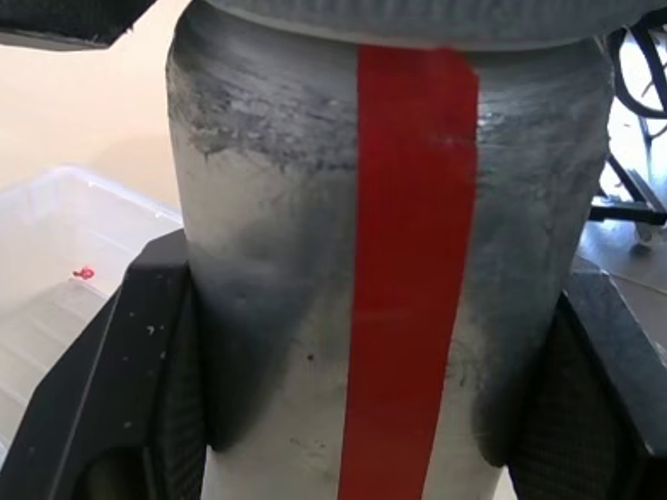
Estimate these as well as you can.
The point at x=45, y=215 is farther from the camera than the point at x=427, y=442 by 0.21 m.
In camera coordinates, the jar seen at x=386, y=357 has a depth of 0.06 m.
The distance between the lens and the point at x=577, y=159 is 0.06 m.
Going straight from the point at x=522, y=93 to the jar seen at x=386, y=357 covers 0.03 m.
Measured in 3D, the distance from the point at x=533, y=256 to the point at x=45, y=215 is 0.26 m.
The distance between the camera and the point at x=533, y=256 comes out to 0.06 m.
